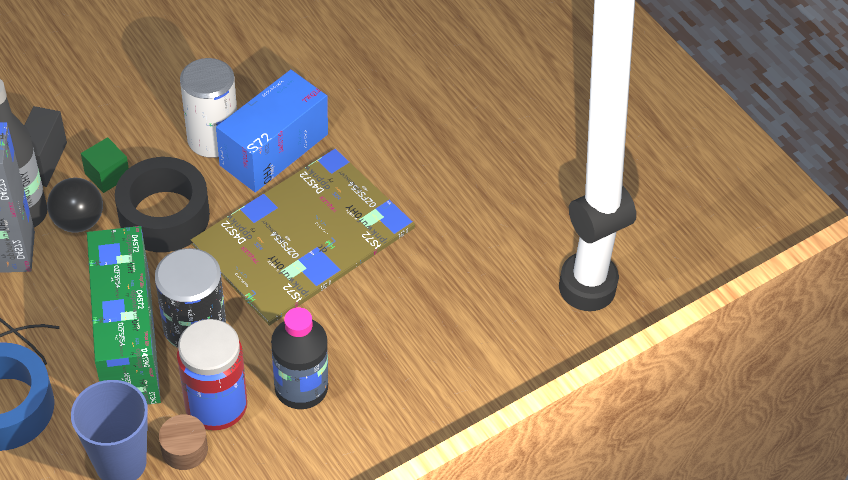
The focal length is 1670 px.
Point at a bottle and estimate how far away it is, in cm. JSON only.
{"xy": [300, 360], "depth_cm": 183.0}
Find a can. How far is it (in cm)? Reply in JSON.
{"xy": [188, 291], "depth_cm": 186.8}
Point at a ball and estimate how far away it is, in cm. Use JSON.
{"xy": [75, 205], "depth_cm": 199.8}
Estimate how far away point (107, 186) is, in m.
2.081
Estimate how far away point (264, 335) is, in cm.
196.8
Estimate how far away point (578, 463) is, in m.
1.748
